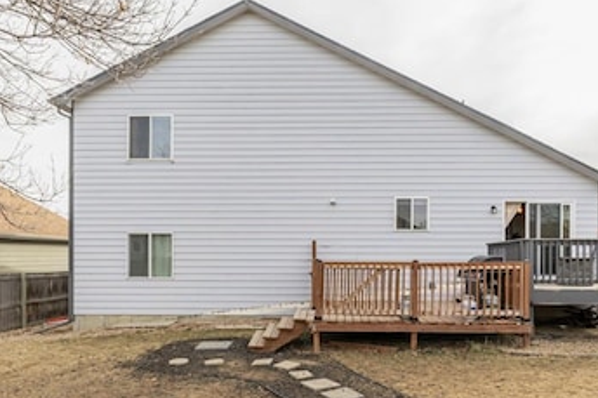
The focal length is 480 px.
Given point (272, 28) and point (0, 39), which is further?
point (272, 28)

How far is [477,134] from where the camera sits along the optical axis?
35.1 feet

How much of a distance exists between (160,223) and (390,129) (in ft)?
18.3

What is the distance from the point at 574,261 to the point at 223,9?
29.2 feet

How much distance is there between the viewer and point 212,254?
10.9m

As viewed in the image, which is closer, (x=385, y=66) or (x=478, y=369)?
(x=478, y=369)

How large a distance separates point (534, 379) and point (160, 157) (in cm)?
888

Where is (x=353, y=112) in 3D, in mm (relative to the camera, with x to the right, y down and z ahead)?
(1287, -1896, 11050)

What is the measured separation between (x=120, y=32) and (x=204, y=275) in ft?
21.2

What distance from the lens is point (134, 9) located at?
5431 millimetres

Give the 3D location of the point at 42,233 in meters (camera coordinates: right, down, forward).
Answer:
(-8.08, 1.21, 15.87)

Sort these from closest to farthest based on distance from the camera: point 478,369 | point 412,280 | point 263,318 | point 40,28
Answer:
point 40,28 < point 478,369 < point 412,280 < point 263,318

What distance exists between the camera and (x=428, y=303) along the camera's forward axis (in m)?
8.32

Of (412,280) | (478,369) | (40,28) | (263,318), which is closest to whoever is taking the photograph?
(40,28)

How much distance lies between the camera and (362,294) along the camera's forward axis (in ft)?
25.5

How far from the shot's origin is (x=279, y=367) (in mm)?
6567

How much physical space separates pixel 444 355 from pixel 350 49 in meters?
7.08

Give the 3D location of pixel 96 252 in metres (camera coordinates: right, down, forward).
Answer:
(-4.51, 1.28, 11.09)

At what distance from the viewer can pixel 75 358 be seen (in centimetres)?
766

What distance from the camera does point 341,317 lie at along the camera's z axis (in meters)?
7.68

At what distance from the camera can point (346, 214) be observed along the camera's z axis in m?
10.8

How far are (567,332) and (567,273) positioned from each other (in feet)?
5.18

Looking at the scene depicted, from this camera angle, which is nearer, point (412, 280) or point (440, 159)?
point (412, 280)
